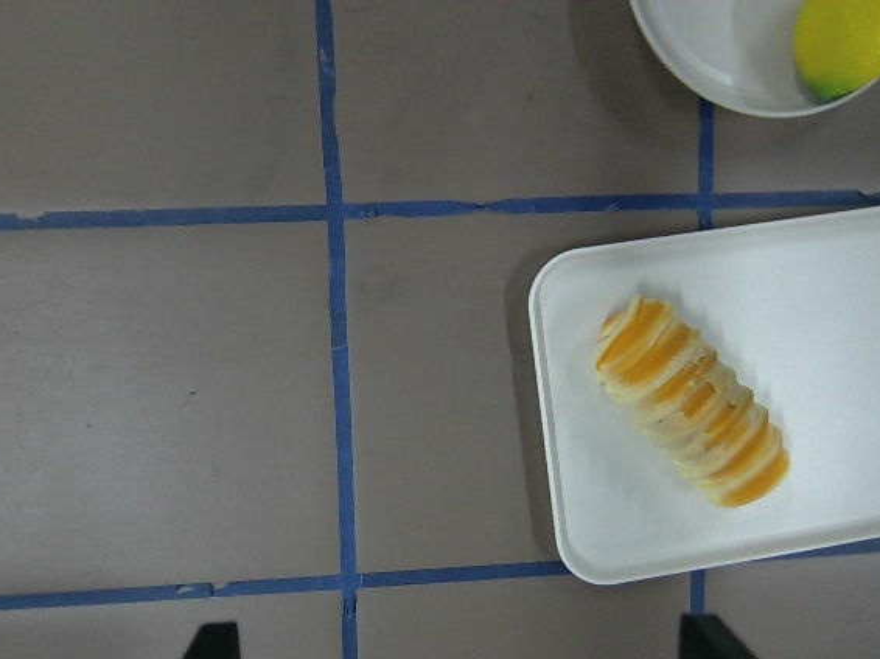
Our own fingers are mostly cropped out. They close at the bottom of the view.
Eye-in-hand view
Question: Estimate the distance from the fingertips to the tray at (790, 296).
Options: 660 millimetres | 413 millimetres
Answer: 413 millimetres

